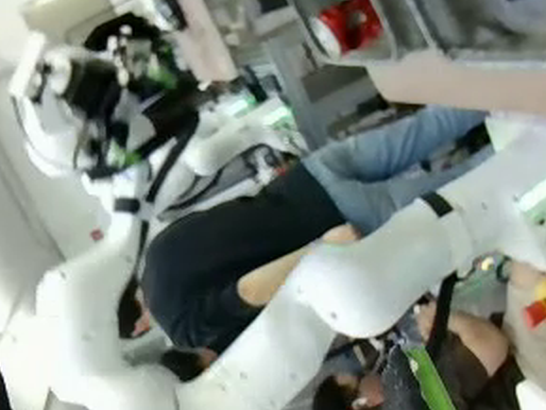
which is nearer, pixel (274,148) or pixel (516,84)
Pixel (516,84)
From this vantage point, how far off is pixel (68,27)? Round it.
5.9m
Estimate depth: pixel (254,93). Round it.
2.7m
